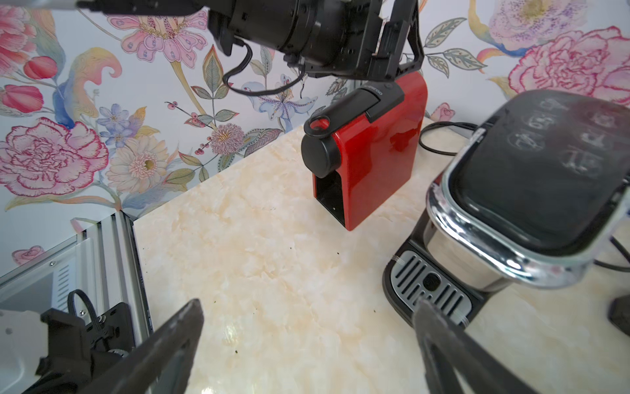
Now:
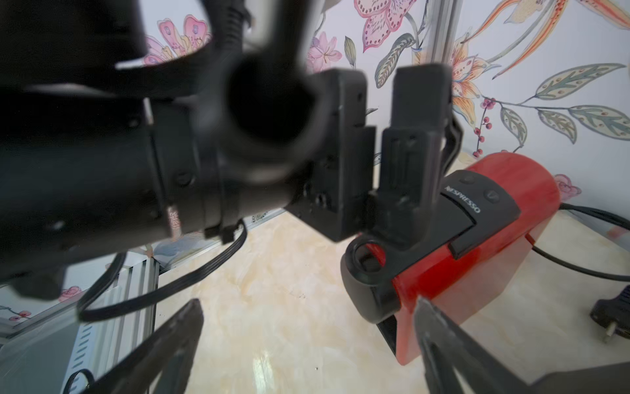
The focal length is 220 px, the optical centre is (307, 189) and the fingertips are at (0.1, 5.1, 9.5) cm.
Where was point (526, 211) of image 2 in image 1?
[410, 102]
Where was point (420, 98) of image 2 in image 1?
out of view
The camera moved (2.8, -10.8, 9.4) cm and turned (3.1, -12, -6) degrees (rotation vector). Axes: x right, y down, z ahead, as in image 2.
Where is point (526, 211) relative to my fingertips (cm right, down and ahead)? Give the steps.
Match in image 1: (410, 102)
Lens distortion: small, but non-square pixels can throw off triangulation
Depth by eye ≈ 18.6 cm
Right of the camera = (x − centre x) × depth ÷ focal length = (526 − 307) × 18.6 ÷ 220 = 18.5 cm
Down from the camera = (y − centre y) × depth ÷ focal length = (211 − 189) × 18.6 ÷ 220 = 1.9 cm
Offset = (right, down, depth) − fingertips = (18.5, 1.9, 18.6) − (0.1, 5.1, 9.5) = (18.4, -3.2, 9.1) cm
If I closed now, would that point be between the fingertips? no
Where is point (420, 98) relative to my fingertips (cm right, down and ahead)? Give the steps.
Match in image 1: out of view, so can't triangulate
Depth by eye ≈ 8.2 cm
Right of the camera ≈ 4.2 cm
Down from the camera ≈ -3.2 cm
Offset = (right, down, depth) − fingertips = (4.2, -3.2, 8.2) − (0.1, 5.1, 9.5) = (4.1, -8.3, -1.3) cm
If I closed now, would that point be between the fingertips? no
